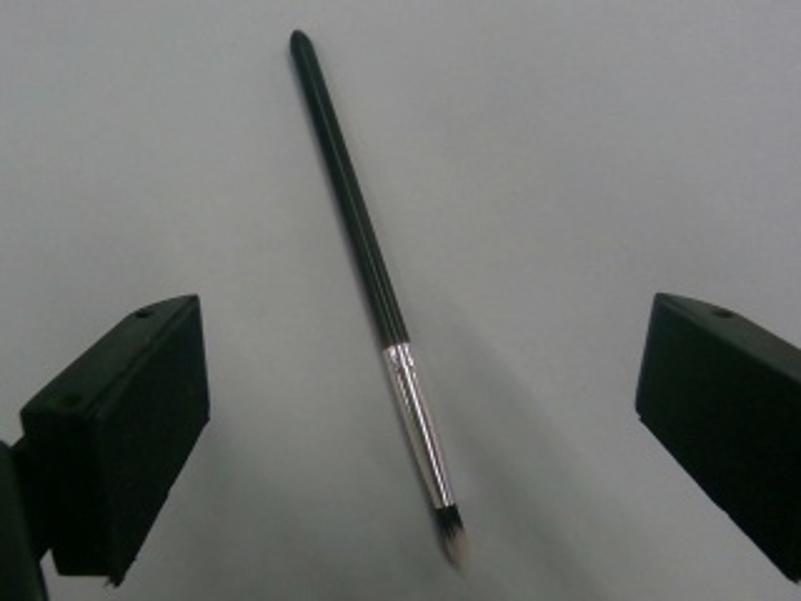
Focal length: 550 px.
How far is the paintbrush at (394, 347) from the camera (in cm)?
15.4
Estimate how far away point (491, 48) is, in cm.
16.9
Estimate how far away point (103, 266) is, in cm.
15.2
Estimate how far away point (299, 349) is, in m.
0.146
